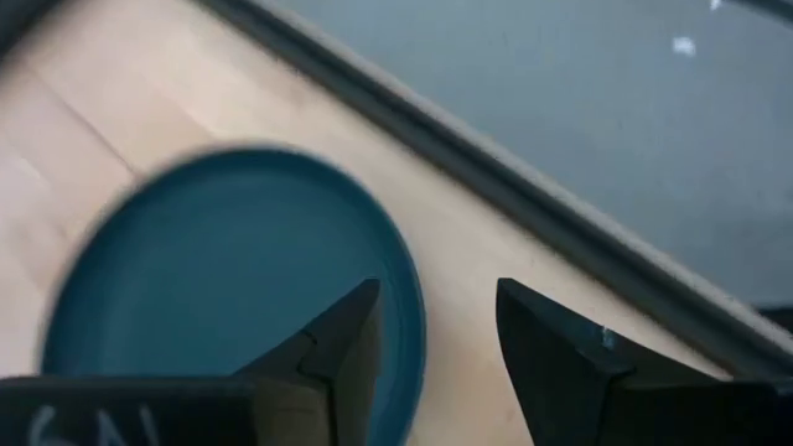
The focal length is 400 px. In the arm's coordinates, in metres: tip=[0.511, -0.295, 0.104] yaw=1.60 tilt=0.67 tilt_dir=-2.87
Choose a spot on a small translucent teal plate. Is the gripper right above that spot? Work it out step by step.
Small translucent teal plate: at (243, 240)
Going straight down, the gripper lands at: (453, 312)
Error right in the image ≈ -0.105 m
Error up in the image ≈ 0.037 m
Image right, in the arm's axes = (cos(yaw), sin(yaw)) = (cos(1.60), sin(1.60)) = (-0.029, 1.000)
Image up, in the arm's axes = (-sin(yaw), cos(yaw)) = (-1.000, -0.029)
Move = error right × image right + error up × image up = -0.105 × (-0.029, 1.000) + 0.037 × (-1.000, -0.029) = (-0.034, -0.106) m
New position = tip + move = (0.511, -0.295) + (-0.034, -0.106) = (0.477, -0.401) m
Distance to move = √((-0.034)² + (-0.106)²) = 0.111 m
Lined up (within 0.02 m)? 0.111 ≥ 0.02, so no
